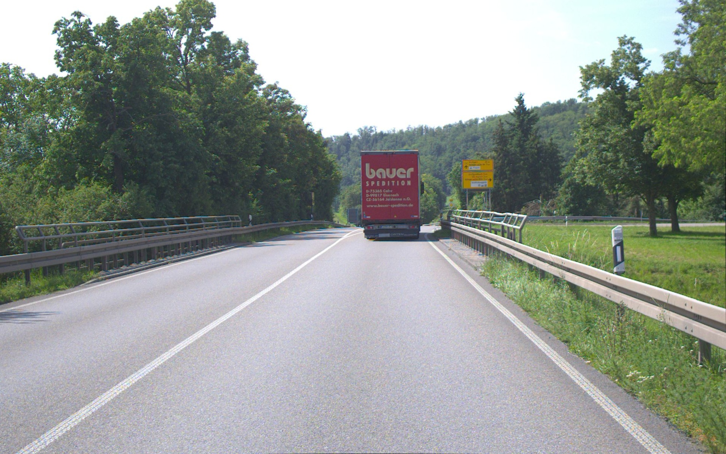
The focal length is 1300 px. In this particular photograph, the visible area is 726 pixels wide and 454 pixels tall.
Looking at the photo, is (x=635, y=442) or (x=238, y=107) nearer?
(x=635, y=442)

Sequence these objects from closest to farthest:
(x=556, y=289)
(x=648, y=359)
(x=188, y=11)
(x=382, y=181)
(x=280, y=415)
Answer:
(x=280, y=415)
(x=648, y=359)
(x=556, y=289)
(x=382, y=181)
(x=188, y=11)

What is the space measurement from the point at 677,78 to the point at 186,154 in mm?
25664

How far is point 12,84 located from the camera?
71.6 m

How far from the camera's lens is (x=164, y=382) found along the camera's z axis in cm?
1128

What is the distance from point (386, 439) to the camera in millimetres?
8477

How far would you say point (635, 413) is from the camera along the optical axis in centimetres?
959

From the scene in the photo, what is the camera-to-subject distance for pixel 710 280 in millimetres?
55661

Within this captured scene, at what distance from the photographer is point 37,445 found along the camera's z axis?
27.5ft

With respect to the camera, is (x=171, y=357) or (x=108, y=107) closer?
(x=171, y=357)

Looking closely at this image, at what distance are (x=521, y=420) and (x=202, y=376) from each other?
3.47 m

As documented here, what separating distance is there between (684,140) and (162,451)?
56650 mm

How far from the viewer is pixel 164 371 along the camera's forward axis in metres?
12.1

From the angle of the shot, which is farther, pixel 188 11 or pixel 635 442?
pixel 188 11

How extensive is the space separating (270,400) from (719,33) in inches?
2137

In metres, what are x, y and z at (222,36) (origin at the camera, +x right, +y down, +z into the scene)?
(-7.22, -9.61, 67.56)

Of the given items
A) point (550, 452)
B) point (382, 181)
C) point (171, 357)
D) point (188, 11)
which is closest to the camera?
point (550, 452)

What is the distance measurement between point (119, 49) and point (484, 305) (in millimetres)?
42967

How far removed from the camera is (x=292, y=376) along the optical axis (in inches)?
459

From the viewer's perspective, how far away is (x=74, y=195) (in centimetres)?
5432

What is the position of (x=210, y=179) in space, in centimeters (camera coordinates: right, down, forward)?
(-691, -194, 5963)

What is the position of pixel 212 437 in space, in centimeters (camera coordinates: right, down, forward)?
(-98, 142, 862)

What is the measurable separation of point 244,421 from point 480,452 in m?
1.90
